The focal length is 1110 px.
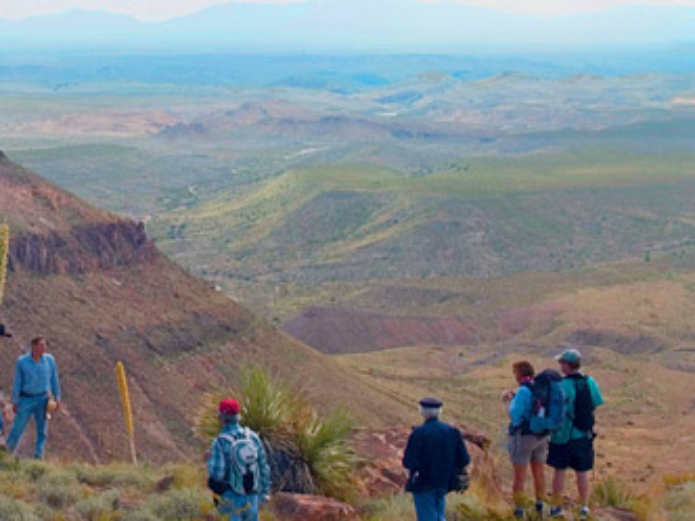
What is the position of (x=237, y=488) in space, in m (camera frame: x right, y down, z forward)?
(-0.78, 1.64, 8.00)

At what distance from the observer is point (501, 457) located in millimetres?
22885

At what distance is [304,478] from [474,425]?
20727mm

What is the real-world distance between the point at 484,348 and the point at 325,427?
37119 mm

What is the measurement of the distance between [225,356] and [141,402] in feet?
13.6

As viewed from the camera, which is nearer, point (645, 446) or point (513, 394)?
point (513, 394)

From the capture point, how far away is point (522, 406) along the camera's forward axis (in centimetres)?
981

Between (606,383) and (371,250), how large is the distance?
3561cm

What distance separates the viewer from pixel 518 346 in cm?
4775

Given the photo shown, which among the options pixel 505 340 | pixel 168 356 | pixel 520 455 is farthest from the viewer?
pixel 505 340

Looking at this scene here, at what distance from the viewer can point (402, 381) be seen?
39096 mm

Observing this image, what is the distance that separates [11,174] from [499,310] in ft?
90.2

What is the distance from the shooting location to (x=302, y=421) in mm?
11722

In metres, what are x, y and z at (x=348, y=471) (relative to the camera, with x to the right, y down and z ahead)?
(0.01, 2.18, 11.44)

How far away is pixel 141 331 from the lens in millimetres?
29270

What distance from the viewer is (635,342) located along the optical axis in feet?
156

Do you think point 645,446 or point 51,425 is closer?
point 51,425

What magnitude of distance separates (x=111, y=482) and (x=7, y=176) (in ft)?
81.1

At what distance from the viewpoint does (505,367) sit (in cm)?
4327

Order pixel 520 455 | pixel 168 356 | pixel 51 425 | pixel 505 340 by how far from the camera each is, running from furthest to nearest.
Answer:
pixel 505 340 > pixel 168 356 > pixel 51 425 > pixel 520 455

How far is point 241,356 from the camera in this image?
99.4 ft

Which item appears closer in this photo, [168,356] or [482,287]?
[168,356]

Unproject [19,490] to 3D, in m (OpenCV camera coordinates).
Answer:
(-2.85, 2.02, 9.95)
